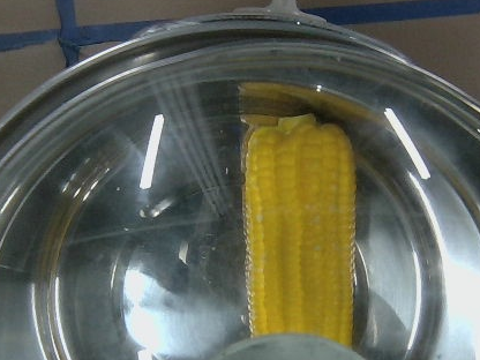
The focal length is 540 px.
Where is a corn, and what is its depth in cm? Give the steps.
Pixel: (300, 175)
Opposite edges: (246, 230), (354, 230)
Apparent size = 354 - 246 = 108 px
Real size: about 4.6 cm
Depth = focal length * real size / apparent size = 540 * 4.6 / 108 = 23.0 cm
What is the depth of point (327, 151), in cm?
21.2
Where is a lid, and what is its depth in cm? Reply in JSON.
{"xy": [85, 264], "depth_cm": 22.7}
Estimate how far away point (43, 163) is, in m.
0.172
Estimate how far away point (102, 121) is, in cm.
17.3
